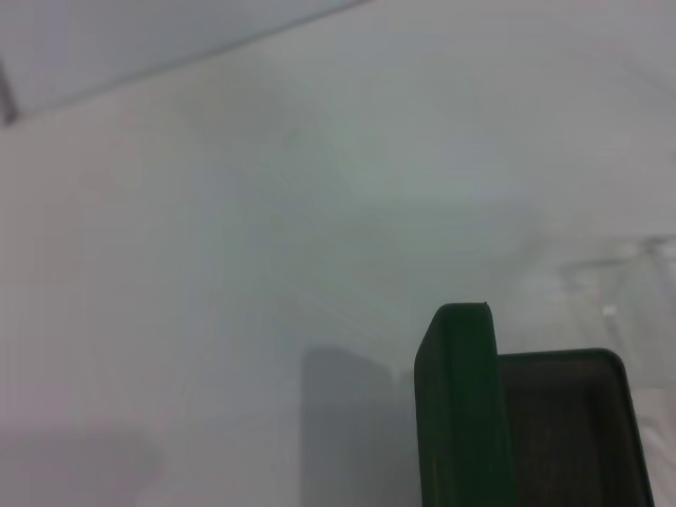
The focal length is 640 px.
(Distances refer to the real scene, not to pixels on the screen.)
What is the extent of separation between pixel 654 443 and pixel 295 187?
0.718 ft

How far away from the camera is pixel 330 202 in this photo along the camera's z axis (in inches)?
13.79

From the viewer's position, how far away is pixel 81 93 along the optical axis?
1.157ft

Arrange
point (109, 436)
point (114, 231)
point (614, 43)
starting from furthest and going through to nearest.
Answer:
point (614, 43), point (114, 231), point (109, 436)

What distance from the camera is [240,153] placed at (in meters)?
0.358

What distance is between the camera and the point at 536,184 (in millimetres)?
374

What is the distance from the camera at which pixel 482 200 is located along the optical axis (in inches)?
14.34

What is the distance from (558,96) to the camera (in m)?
0.409

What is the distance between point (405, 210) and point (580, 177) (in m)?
0.111

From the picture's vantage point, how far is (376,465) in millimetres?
287

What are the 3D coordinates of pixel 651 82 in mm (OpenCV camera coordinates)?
(210, -114, 426)

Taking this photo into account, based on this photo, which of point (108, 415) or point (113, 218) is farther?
point (113, 218)

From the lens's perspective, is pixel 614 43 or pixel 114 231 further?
pixel 614 43

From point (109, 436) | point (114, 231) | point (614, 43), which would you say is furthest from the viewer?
point (614, 43)

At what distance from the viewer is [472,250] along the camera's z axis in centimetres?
34.7

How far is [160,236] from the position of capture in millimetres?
328

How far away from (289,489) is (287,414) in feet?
0.107

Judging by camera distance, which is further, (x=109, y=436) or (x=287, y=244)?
(x=287, y=244)

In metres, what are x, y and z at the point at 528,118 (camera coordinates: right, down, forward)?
(0.121, -0.085, 0.397)

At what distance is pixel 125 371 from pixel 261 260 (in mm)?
84

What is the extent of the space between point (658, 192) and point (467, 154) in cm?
11.5

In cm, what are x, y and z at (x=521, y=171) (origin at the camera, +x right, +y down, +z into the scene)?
(11.1, -5.0, 37.7)

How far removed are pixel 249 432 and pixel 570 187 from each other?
0.754 feet
